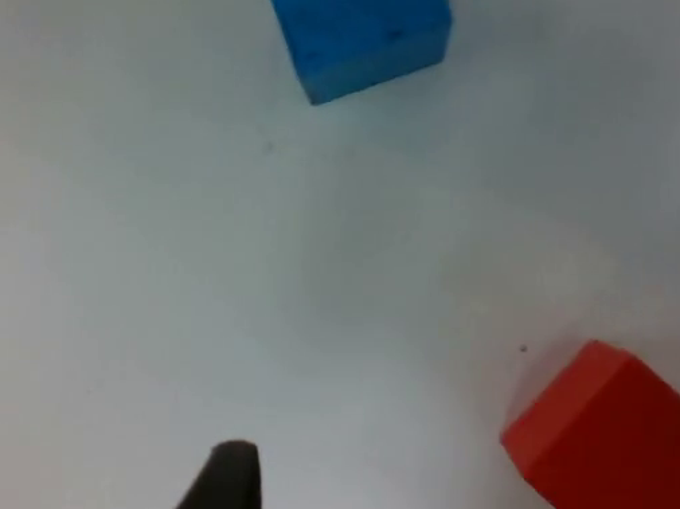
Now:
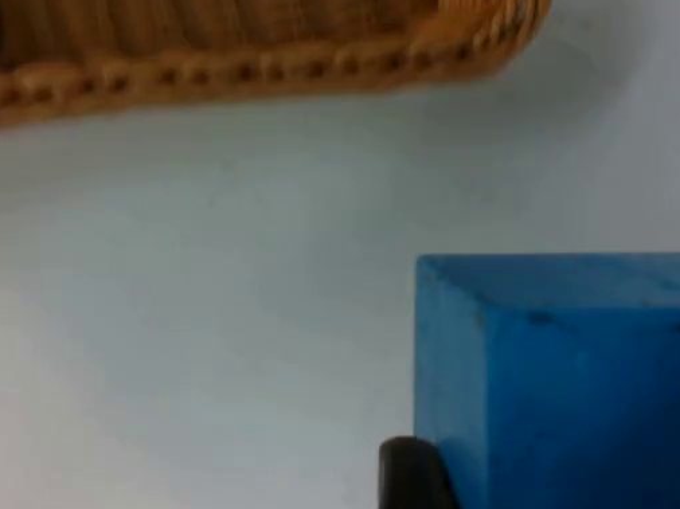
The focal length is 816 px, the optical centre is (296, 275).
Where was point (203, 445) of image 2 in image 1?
[114, 131]
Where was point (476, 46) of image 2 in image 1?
out of view
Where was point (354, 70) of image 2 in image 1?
out of view
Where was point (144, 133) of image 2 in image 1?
out of view
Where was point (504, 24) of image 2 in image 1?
out of view
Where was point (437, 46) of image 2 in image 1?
out of view
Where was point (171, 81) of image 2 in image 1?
out of view
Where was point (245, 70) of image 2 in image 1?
out of view
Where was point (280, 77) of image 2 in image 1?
out of view
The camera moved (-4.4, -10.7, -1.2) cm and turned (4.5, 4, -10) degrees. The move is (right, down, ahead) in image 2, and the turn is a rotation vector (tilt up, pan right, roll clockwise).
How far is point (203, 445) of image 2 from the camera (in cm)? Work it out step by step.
In image 1: (114, 131)
Lens distortion: small
Corrected for the turn = (114, 131) rotated by (-4.5, -4, 10) degrees = (79, 160)
Disparity in y = 160 - 445 = -285 px
Pixels from centre = 160 - 275 = -115 px
Depth = (focal length * move down - pixels from centre * move ahead) / disparity = (816 * (-10.7) - (-115) * (-1.2)) / (-285) = (-8731.2 - 138) / (-285) = -8869.2 / (-285) = 31.1 cm
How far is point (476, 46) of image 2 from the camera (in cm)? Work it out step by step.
In image 1: out of view, so can't triangulate
Depth: about 25.6 cm
